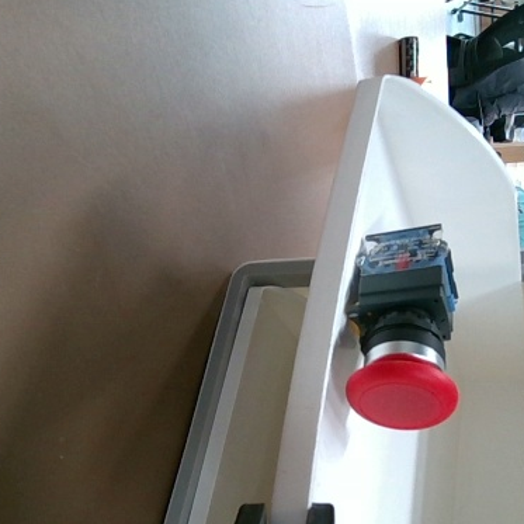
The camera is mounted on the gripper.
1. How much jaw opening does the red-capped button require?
40 mm
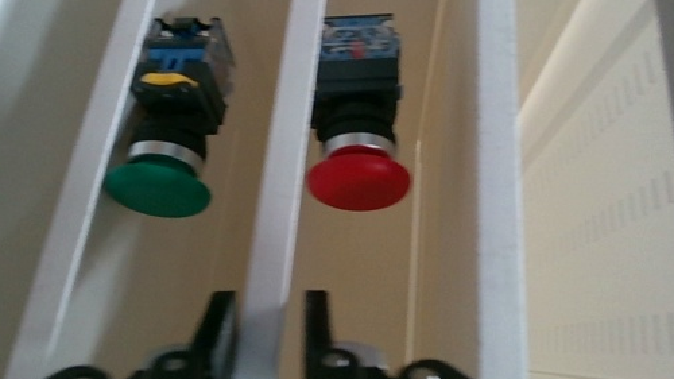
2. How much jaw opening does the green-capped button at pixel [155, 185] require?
35 mm
